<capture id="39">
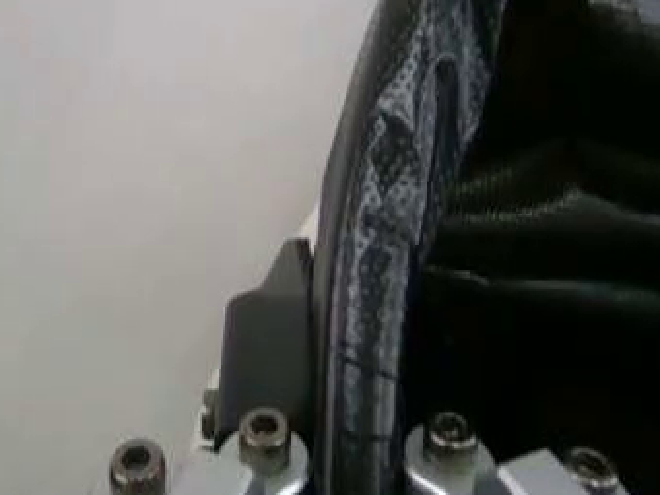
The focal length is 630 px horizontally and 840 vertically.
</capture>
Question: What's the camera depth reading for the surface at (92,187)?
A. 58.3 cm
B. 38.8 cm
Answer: B

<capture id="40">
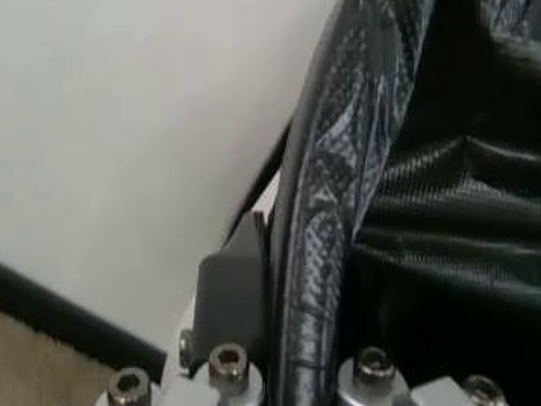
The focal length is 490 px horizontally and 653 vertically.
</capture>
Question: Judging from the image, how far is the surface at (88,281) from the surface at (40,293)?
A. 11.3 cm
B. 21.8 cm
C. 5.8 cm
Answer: C

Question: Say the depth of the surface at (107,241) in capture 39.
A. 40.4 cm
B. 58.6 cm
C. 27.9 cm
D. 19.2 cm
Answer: A

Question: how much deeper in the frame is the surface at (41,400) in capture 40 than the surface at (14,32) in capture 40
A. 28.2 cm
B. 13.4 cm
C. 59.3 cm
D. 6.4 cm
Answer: B

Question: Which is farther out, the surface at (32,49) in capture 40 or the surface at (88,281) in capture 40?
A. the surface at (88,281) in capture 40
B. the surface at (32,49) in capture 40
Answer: A

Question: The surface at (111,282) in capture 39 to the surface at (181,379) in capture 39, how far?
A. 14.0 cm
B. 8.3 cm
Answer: B

